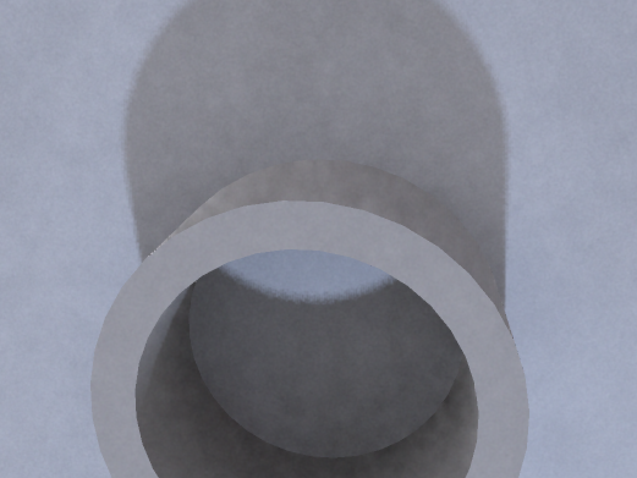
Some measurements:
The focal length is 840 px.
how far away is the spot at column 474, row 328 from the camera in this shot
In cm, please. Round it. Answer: 18
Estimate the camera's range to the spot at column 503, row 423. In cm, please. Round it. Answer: 18
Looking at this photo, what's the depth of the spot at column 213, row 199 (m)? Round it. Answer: 0.21
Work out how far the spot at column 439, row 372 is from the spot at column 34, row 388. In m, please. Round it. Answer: 0.12
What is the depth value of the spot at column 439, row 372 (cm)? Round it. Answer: 23
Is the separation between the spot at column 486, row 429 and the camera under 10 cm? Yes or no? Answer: No
